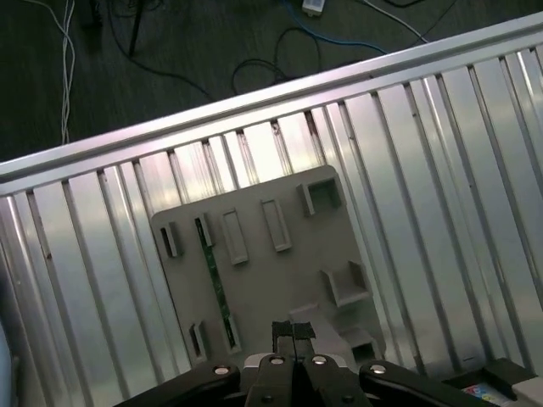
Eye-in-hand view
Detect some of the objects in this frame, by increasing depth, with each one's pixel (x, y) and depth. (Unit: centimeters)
1. green circuit board: [212, 268]; 34.3 cm
2. white cable: [65, 28]; 119.7 cm
3. black cable: [280, 75]; 120.9 cm

